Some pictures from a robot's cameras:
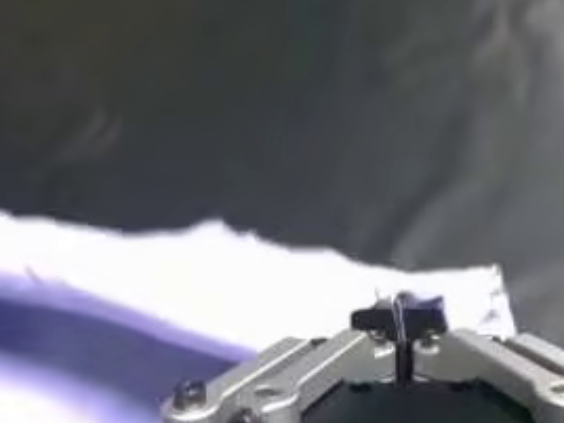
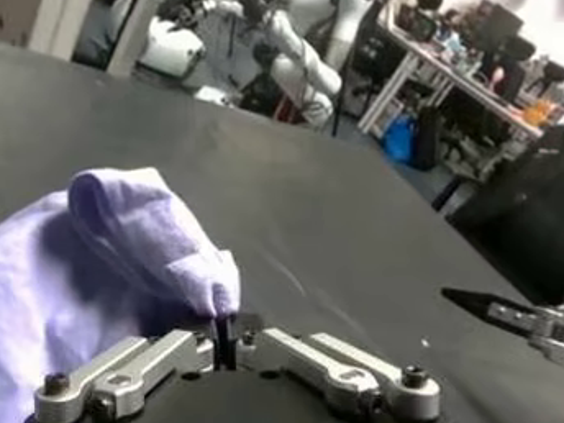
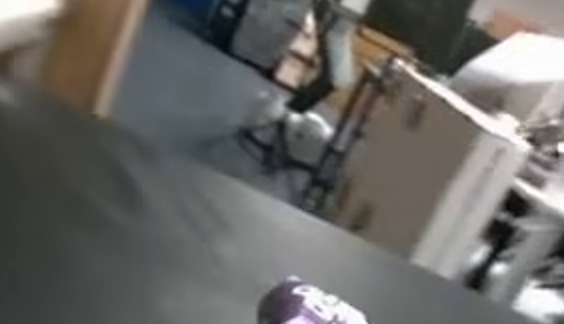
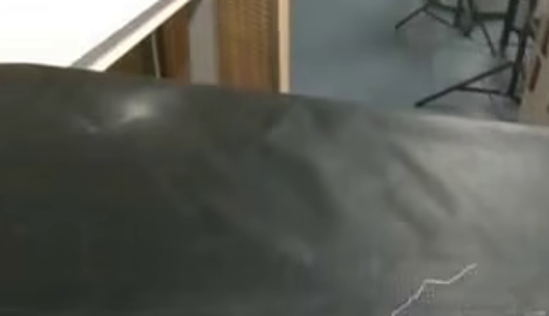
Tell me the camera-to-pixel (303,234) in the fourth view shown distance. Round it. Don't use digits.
Twenty-eight centimetres
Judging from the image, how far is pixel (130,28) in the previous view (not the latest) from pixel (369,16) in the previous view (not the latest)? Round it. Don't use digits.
One hundred forty-one centimetres
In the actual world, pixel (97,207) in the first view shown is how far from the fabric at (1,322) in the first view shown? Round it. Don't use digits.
Eight centimetres
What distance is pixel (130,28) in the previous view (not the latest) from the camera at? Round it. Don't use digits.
One hundred four centimetres
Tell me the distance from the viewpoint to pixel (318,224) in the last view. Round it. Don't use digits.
Twenty-nine centimetres
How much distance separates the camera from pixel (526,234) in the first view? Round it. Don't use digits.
Thirty-two centimetres
